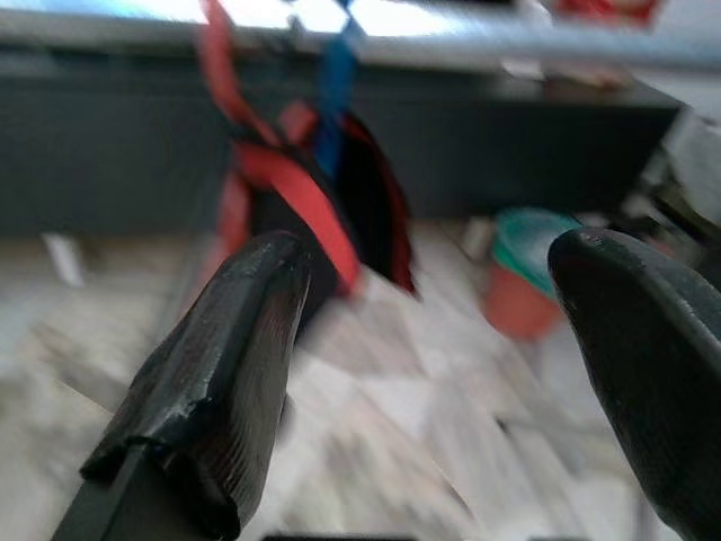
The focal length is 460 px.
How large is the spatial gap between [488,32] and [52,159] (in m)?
0.91

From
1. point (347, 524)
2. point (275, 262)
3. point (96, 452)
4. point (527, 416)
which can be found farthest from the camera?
point (527, 416)

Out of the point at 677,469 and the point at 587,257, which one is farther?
the point at 587,257

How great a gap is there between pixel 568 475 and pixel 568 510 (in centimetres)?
6.8

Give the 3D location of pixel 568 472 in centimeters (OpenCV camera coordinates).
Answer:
(40.8, 40.5, 89.4)

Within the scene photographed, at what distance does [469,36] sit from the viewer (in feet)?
0.68

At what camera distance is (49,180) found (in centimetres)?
86.1

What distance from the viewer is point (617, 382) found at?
0.254ft

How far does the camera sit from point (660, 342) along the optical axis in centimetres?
6.8

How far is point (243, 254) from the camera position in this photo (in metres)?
0.08

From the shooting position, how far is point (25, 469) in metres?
0.80

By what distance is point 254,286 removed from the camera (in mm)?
70

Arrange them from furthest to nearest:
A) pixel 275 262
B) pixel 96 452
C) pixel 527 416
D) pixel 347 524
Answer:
1. pixel 527 416
2. pixel 347 524
3. pixel 275 262
4. pixel 96 452

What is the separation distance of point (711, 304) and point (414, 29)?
0.18m

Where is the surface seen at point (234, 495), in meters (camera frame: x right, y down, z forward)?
(-0.018, 0.031, 0.062)

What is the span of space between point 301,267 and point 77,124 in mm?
931

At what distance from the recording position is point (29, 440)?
2.714 feet

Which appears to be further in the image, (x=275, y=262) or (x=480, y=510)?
(x=480, y=510)

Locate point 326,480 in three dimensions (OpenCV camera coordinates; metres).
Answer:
(-0.066, 0.390, 0.829)

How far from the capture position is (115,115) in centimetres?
82.4

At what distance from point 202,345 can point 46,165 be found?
994 mm

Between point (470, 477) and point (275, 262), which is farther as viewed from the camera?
point (470, 477)

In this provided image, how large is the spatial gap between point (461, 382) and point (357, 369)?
0.24 meters
